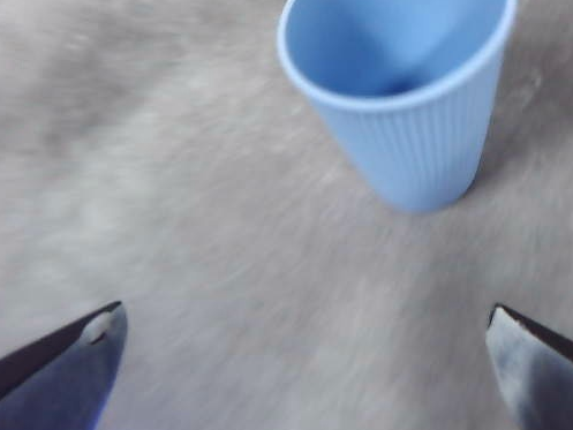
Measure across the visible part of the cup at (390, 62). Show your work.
Physical span ≈ 8.0 cm
Edge pixels: (277, 35), (496, 88)
Span in the image = √((496 − 277)² + (88 − 35)²) = 225 px
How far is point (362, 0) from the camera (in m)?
0.22
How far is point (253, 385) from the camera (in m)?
0.25
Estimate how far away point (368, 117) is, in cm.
17.2
